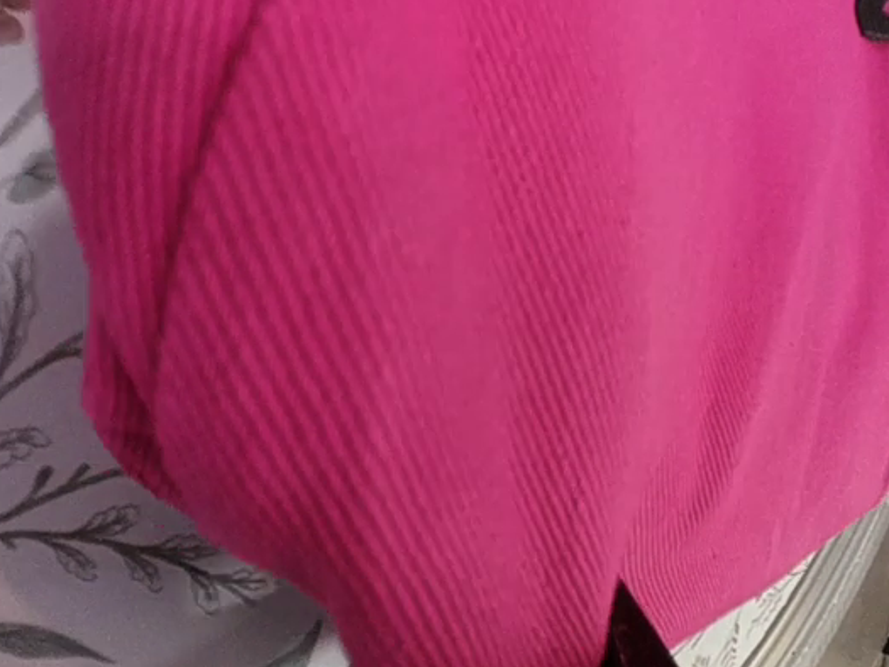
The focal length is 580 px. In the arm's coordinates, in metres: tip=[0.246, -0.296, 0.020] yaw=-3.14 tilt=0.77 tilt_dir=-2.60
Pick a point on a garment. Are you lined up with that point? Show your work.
Garment: at (491, 215)
Where the gripper would land if it went straight down: (442, 545)
Offset right in the picture ≈ -0.005 m, after correcting for the viewing angle (in raw pixels, the point is right of the landing spot)
Offset up in the picture ≈ 0.065 m
Picture right, in the arm's axes = (cos(yaw), sin(yaw)) = (cos(-3.14), sin(-3.14)) = (-1.000, -0.002)
Picture up, in the arm's axes = (-sin(yaw), cos(yaw)) = (0.002, -1.000)
Move = offset right * picture right + offset up * picture up = -0.005 * (-1.000, -0.002) + 0.065 * (0.002, -1.000) = (0.005, -0.065) m
Goal = tip + move = (0.246, -0.296) + (0.005, -0.065) = (0.251, -0.361) m
Distance to move = sqrt(0.005^2 + (-0.065)^2) = 0.065 m
Lined up (within 0.02 m)? 0.065 >= 0.02, so no
